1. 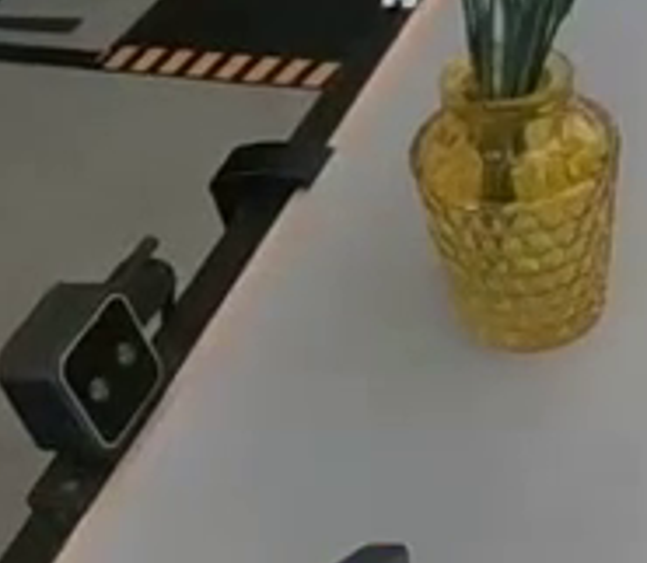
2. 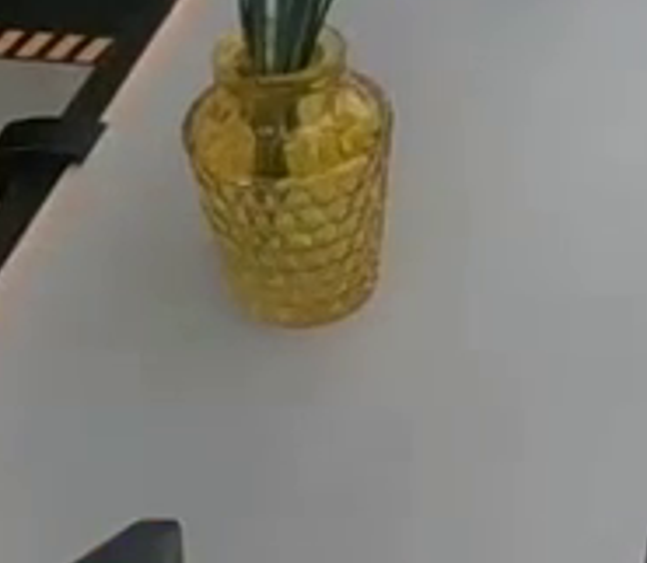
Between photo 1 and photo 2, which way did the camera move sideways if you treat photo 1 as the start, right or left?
right
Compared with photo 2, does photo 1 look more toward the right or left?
left
